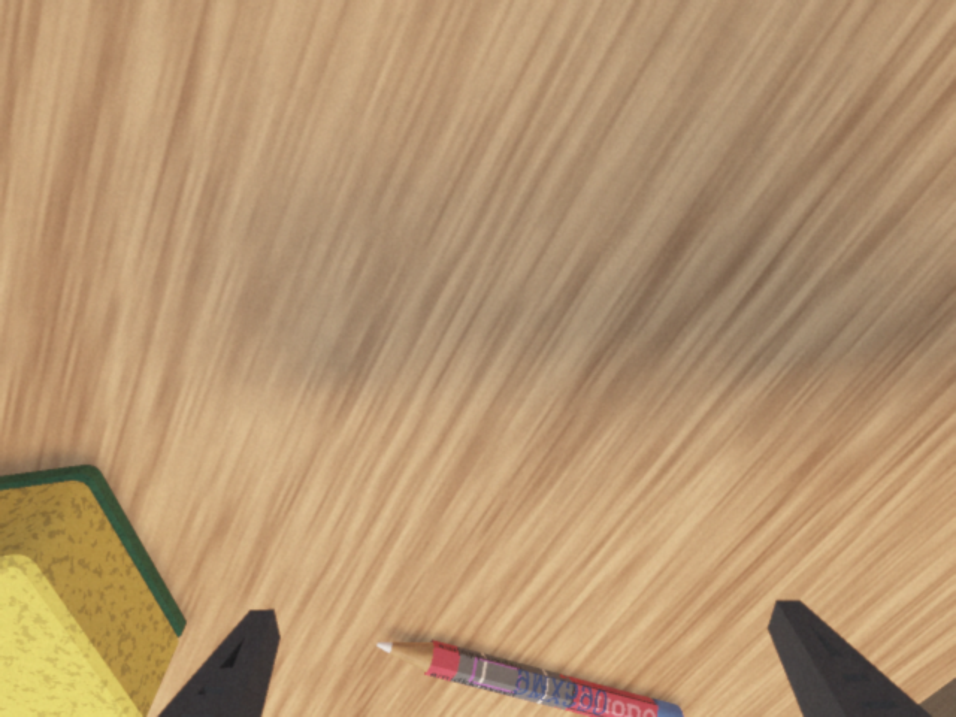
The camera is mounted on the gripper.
Q1. how far to strafe and how far to raise or lower to aim at the pencil
A1. That's 0.9cm right and 10.3cm down.

Q2. how far to strafe and how far to raise or lower to aim at the point at (179, 11)
A2. That's 6.5cm left and 9.7cm up.

Q3. how far to strafe and how far to raise or lower to aim at the point at (750, 81)
A3. That's 4.9cm right and 8.4cm up.

Q4. Straight-line distance, gripper fingertips to the point at (399, 611)?
A4. About 10.7cm.

Q5. What's the forward offset of the pencil from the fingertips along the tool axis?
A5. 5.8cm or so.

Q6. If the hand keeps moving straight where it points, how far until the fingertips are level with the point at (750, 81)?
A6. Around 6.4cm forward.

Q7. how far do the fingers have to go forward to get to the point at (179, 11)
A7. Roughly 6.4cm.

